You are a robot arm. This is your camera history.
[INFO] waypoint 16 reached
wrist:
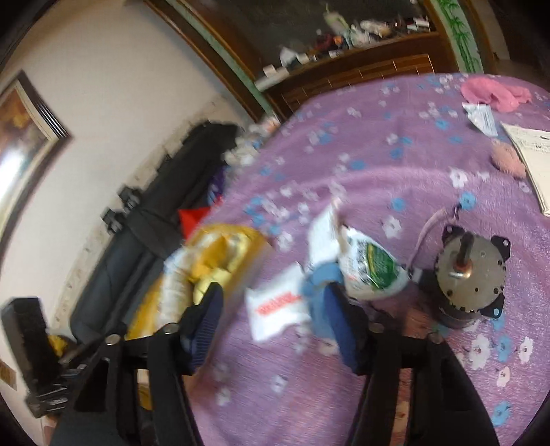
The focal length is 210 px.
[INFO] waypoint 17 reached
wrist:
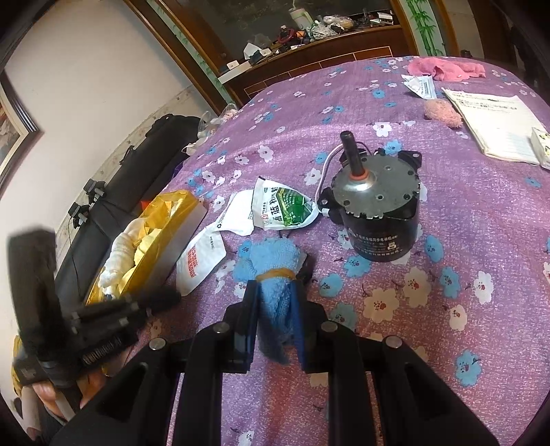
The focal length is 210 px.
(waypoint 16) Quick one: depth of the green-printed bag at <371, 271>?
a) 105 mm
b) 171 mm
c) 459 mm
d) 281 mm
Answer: b
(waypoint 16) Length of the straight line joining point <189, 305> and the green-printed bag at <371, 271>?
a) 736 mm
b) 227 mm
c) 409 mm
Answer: b
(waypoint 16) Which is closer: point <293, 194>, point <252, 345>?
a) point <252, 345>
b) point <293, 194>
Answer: a
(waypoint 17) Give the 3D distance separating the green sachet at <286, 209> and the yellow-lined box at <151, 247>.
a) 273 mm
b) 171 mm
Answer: b
